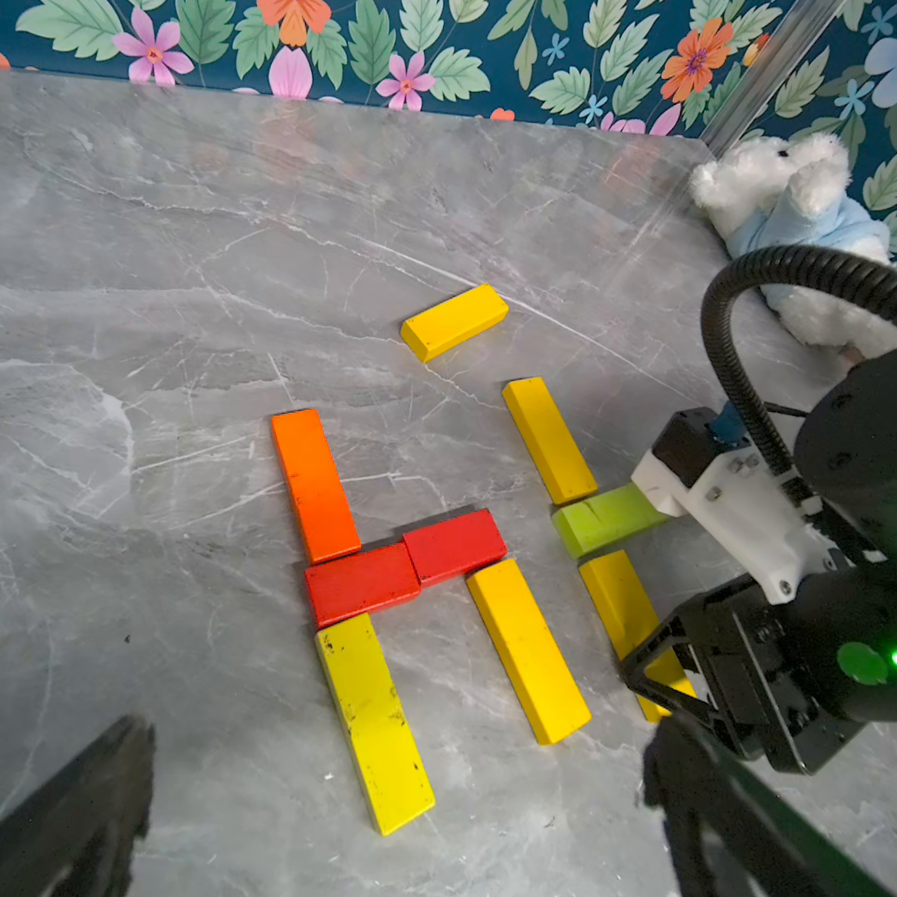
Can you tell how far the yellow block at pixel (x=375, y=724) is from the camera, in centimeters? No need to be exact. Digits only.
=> 25
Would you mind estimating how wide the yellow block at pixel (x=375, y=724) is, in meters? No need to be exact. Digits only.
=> 0.03
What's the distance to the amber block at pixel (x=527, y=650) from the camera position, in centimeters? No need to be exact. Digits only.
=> 29
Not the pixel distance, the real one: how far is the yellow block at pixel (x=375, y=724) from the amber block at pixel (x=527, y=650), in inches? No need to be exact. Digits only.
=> 4
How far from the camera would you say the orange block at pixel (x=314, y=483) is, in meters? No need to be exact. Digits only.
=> 0.30
